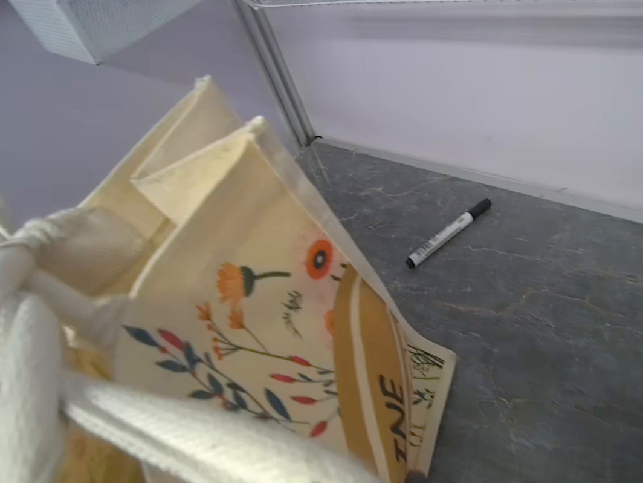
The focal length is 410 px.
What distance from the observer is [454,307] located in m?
0.435

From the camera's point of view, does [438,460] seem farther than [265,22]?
No

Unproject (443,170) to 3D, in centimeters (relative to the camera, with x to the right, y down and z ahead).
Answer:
(18.9, -10.0, 59.9)

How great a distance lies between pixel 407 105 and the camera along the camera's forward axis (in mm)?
609

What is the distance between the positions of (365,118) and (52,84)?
42.7 centimetres

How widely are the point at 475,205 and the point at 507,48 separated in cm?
17.4

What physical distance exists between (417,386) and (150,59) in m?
0.575

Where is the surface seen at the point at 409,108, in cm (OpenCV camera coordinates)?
(13.7, -18.6, 61.1)

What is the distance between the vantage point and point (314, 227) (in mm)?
217

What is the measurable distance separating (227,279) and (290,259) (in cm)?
3.3

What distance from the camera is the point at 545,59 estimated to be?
0.423 metres

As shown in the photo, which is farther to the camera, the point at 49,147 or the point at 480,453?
the point at 49,147

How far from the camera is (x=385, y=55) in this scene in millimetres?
584

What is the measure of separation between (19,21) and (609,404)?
74.2cm

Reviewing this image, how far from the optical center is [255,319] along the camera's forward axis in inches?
7.71

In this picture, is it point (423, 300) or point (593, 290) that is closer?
point (593, 290)

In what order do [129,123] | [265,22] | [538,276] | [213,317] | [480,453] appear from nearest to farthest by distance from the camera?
1. [213,317]
2. [480,453]
3. [538,276]
4. [129,123]
5. [265,22]

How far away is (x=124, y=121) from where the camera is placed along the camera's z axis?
0.655 metres

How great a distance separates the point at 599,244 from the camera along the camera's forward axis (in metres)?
0.412

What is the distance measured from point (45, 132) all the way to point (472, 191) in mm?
566

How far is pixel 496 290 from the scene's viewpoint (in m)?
0.427

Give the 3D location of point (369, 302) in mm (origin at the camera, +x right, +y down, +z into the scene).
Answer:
(30, 34, 235)

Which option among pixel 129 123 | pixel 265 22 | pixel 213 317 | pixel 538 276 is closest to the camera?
pixel 213 317
